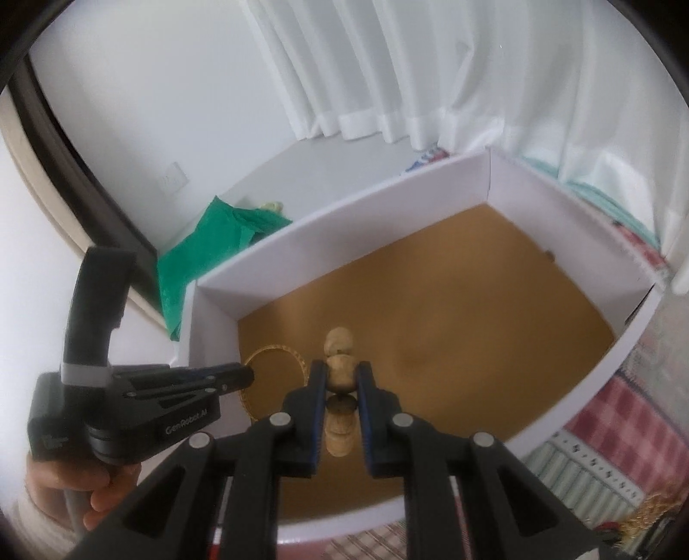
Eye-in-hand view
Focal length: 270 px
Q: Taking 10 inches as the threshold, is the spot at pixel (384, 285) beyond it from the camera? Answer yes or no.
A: yes
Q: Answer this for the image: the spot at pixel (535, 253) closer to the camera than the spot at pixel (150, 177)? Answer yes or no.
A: yes
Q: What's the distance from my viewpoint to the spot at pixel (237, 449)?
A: 3 inches
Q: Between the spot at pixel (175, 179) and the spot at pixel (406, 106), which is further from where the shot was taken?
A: the spot at pixel (175, 179)
